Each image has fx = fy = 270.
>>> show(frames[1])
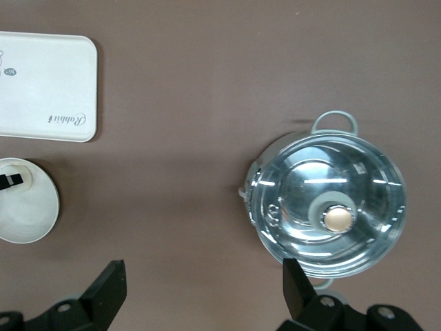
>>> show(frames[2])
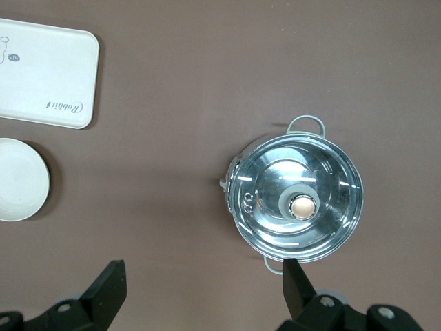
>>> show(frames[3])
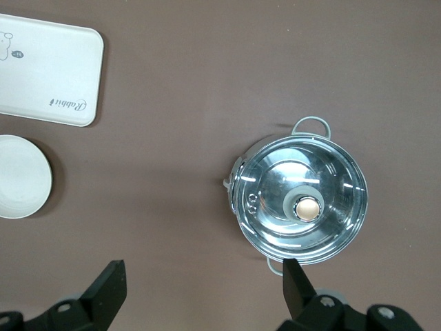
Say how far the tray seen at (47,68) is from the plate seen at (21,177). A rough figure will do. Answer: approx. 267 millimeters
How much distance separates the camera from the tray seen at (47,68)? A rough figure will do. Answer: approx. 608 millimeters
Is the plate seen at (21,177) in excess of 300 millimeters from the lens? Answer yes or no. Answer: yes
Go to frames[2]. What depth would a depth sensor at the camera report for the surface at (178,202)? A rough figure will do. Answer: approx. 630 millimeters
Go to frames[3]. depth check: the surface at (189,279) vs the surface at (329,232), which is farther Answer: the surface at (189,279)
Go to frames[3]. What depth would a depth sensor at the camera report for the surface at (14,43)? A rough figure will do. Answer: approx. 605 millimeters
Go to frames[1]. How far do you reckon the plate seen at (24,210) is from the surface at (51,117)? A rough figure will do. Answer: approx. 233 millimeters
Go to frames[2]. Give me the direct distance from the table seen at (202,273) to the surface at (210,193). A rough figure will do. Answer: approx. 195 millimeters
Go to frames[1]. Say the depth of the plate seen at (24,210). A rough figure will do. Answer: approx. 618 millimeters
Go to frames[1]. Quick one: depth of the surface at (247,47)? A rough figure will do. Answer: approx. 526 millimeters
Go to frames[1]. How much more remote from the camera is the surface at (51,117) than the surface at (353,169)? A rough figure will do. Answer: approx. 99 millimeters
